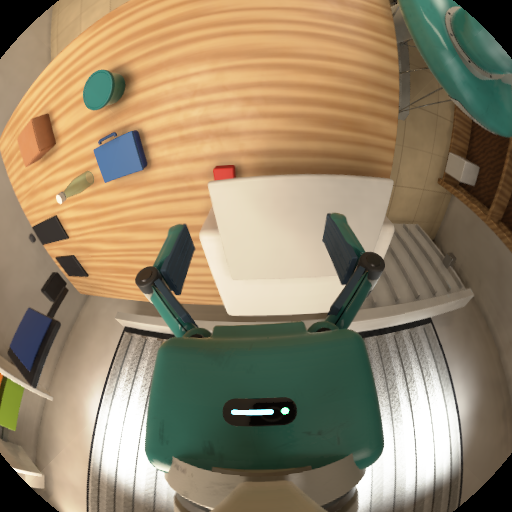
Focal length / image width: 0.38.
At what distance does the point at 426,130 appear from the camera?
750mm

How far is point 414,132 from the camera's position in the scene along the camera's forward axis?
0.789 m

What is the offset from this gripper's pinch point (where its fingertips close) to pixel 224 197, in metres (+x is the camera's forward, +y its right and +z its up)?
(0.151, -0.049, 0.072)

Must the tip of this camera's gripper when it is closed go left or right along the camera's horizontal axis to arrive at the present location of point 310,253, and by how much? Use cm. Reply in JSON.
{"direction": "right", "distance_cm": 10.1}

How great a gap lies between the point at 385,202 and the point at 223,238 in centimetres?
29.0

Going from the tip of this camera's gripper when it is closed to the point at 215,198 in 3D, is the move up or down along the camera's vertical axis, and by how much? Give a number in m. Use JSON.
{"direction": "up", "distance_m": 0.071}

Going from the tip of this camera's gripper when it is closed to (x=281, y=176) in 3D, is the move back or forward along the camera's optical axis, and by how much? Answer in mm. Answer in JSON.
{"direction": "forward", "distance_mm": 126}

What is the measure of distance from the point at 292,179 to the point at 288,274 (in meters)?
0.200

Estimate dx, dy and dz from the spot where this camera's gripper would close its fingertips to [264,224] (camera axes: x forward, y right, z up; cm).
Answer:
(18.1, 1.3, 3.4)

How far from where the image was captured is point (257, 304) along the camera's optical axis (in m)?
0.495

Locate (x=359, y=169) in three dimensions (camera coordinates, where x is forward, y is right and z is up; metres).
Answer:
(0.374, 0.238, 0.199)

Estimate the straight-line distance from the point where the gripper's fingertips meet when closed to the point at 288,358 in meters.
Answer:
0.098

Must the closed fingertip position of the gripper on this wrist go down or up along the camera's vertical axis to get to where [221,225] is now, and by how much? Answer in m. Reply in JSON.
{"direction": "up", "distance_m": 0.033}

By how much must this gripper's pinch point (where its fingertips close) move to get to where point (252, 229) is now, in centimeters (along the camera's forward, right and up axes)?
(18.9, -0.7, 2.6)

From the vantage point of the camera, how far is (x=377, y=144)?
326 millimetres

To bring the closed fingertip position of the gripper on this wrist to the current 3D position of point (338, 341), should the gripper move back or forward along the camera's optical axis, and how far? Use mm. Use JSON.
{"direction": "back", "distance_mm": 84}

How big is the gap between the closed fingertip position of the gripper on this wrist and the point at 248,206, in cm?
17.1

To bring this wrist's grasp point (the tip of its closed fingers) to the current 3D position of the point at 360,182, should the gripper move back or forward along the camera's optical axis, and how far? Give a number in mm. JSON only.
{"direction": "forward", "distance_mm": 118}

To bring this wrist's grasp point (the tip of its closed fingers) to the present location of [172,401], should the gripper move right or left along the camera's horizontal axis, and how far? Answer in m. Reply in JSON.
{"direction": "left", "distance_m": 0.024}

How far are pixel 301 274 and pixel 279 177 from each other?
209 mm
